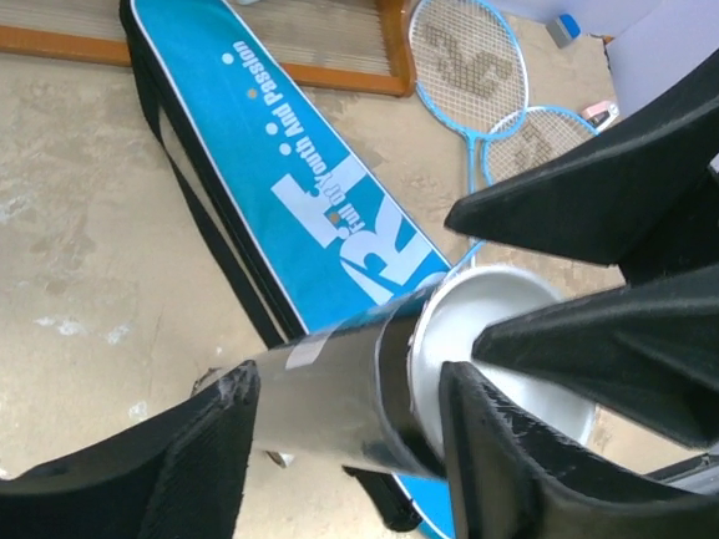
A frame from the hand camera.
Query: Does the camera see the spot at pixel (155, 402) at a greater distance than the spot at pixel (658, 15)?
Result: No.
Query: depth check: the spot at pixel (631, 407) vs the spot at pixel (253, 224), which is farther
Result: spot at pixel (253, 224)
Query: Is the distance from the camera to the spot at pixel (393, 275) smaller than the distance from the camera to the spot at pixel (680, 293)?
Result: No.
Query: Between the spot at pixel (658, 15) and the spot at pixel (253, 224), what's the distance in cm?
Result: 80.2
Query: Please tell me the depth of the spot at pixel (684, 133) as seen from the camera. [cm]
Result: 16.0
